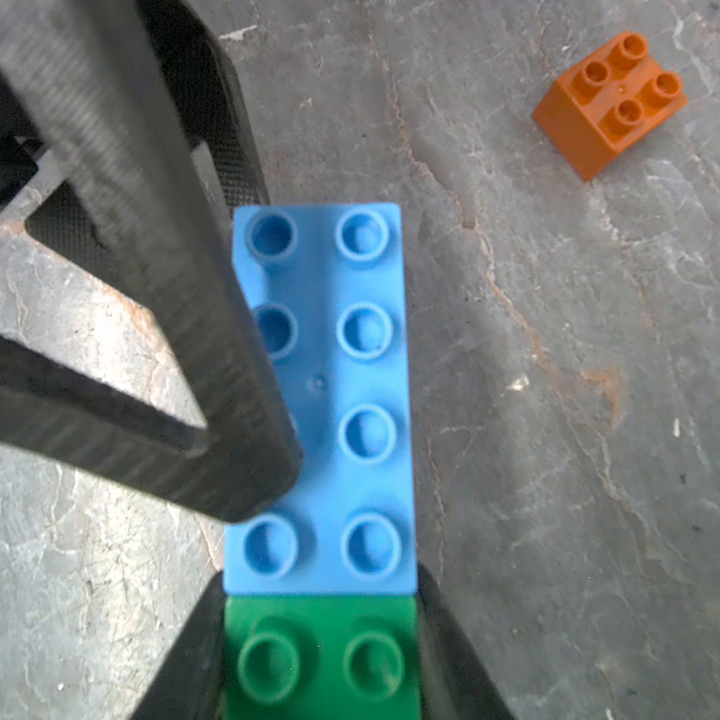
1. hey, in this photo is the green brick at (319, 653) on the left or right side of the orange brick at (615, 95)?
left
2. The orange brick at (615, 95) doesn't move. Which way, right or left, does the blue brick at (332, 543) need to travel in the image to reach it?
right
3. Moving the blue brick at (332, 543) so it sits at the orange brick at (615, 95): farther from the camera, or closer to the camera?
farther
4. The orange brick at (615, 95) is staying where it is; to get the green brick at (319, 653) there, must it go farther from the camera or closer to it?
farther
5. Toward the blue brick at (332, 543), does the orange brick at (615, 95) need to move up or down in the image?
down
